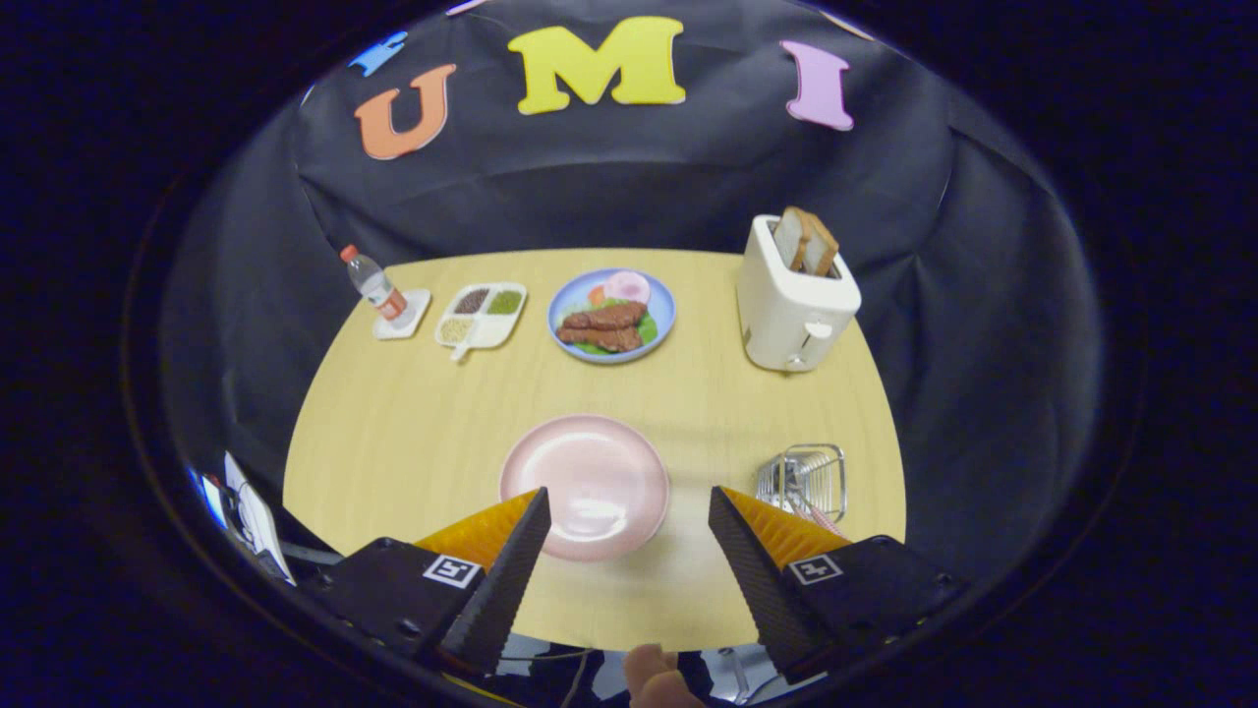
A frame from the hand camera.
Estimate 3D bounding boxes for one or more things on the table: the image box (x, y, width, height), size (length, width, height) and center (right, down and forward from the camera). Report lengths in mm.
- pink plate: [499, 414, 170, 147]; [203, 189, 15]; [-52, 179, 342] mm

